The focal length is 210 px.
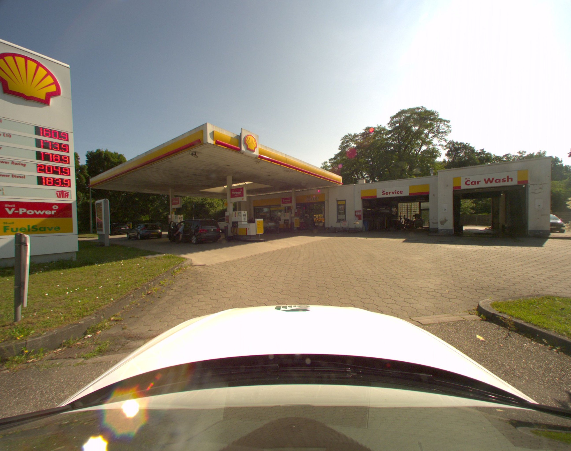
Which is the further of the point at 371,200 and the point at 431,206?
the point at 371,200

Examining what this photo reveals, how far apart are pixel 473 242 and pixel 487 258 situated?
4317 millimetres

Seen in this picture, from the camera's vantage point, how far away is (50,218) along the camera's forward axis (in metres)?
7.30

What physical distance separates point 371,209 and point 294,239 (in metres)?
13.3

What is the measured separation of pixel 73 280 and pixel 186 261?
2843 millimetres

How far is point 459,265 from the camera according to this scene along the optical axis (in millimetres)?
6542

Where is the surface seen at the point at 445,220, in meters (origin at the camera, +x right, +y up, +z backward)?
(10.89, 0.24, -14.95)

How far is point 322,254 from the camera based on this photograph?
908cm

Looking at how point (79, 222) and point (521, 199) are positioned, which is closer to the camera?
point (79, 222)

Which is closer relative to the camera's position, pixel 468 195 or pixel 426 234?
pixel 426 234

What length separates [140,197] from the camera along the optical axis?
34539mm

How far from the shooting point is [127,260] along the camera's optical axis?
7.93 m

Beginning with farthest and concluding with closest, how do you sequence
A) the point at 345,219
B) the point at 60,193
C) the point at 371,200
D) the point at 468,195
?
the point at 371,200 > the point at 345,219 > the point at 468,195 > the point at 60,193

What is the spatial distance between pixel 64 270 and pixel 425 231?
827 inches

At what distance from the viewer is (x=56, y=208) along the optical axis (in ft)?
24.4

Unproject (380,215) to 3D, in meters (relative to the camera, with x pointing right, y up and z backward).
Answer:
(9.59, 0.92, -22.55)

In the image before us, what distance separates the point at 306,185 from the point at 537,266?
17.0 m

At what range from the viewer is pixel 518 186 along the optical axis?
1381 centimetres

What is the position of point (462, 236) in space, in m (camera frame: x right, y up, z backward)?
(10.57, -0.75, -13.08)

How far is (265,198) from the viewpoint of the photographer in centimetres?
2737

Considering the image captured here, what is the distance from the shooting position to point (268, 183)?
19.8 m

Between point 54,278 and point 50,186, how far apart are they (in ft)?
12.3

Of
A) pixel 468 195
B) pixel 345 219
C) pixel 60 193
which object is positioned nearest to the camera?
pixel 60 193
